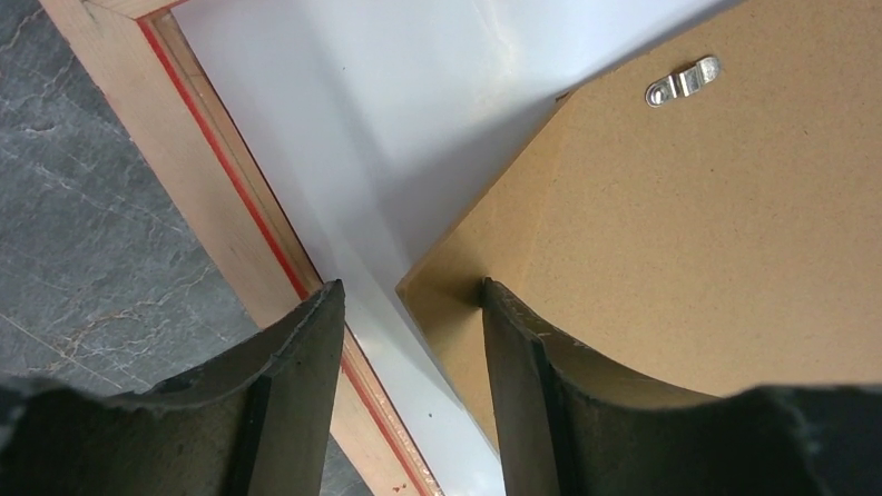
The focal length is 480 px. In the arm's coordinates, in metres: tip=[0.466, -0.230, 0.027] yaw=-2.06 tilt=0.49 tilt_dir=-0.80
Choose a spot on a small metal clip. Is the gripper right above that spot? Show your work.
Small metal clip: pixel (683, 83)
Where the gripper would land: (411, 290)
Error right in the picture: about 0.085 m
Error up in the picture: about 0.060 m
Picture right, in the arm's axes = (cos(yaw), sin(yaw)) = (cos(-2.06), sin(-2.06)) = (-0.470, -0.883)
Picture up, in the arm's axes = (-sin(yaw), cos(yaw)) = (0.883, -0.470)
Move = error right * picture right + error up * picture up = 0.085 * (-0.470, -0.883) + 0.060 * (0.883, -0.470) = (0.013, -0.103) m
New position = tip + move = (0.466, -0.230) + (0.013, -0.103) = (0.479, -0.333) m
Length of the move = sqrt(0.013^2 + (-0.103)^2) = 0.104 m
Lined up (within 0.02 m)? 0.104 >= 0.02, so no
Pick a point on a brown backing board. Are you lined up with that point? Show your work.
Brown backing board: pixel (676, 220)
Where the gripper would land: (411, 290)
Error right in the picture: about 0.096 m
Error up in the picture: about 0.013 m
Picture right, in the arm's axes = (cos(yaw), sin(yaw)) = (cos(-2.06), sin(-2.06)) = (-0.470, -0.883)
Picture up, in the arm's axes = (-sin(yaw), cos(yaw)) = (0.883, -0.470)
Move = error right * picture right + error up * picture up = 0.096 * (-0.470, -0.883) + 0.013 * (0.883, -0.470) = (-0.034, -0.091) m
New position = tip + move = (0.466, -0.230) + (-0.034, -0.091) = (0.432, -0.321) m
Length of the move = sqrt((-0.034)^2 + (-0.091)^2) = 0.097 m
Lined up (within 0.02 m)? 0.097 >= 0.02, so no
